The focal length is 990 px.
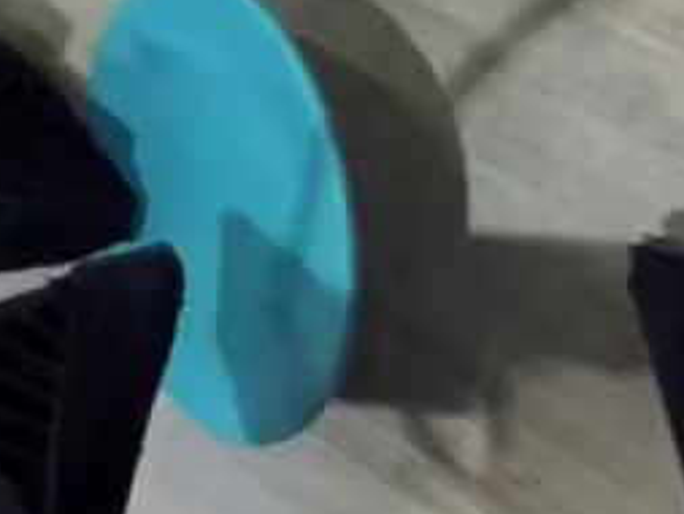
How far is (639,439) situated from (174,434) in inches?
5.19

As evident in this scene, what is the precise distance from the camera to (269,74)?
210 mm

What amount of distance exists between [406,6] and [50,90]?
100mm

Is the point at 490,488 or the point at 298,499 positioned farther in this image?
the point at 298,499

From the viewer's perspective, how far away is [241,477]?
0.29 metres

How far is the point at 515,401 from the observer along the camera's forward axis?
0.811 ft

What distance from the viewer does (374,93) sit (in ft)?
0.80

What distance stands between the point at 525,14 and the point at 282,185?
0.07 metres

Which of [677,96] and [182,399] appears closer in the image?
[677,96]

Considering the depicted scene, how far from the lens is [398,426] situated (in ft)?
0.86

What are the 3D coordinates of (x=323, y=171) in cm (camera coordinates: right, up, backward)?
(-0.4, 1.7, -20.0)

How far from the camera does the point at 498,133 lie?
23.3 centimetres

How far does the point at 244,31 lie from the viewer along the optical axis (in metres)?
0.21

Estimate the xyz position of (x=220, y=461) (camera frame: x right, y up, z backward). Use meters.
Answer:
(-0.034, -0.058, -0.288)

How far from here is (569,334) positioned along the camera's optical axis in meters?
0.24

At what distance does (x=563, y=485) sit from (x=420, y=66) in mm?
110

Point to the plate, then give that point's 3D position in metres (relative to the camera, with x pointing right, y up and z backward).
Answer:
[231,228], at (-0.026, 0.007, -0.236)
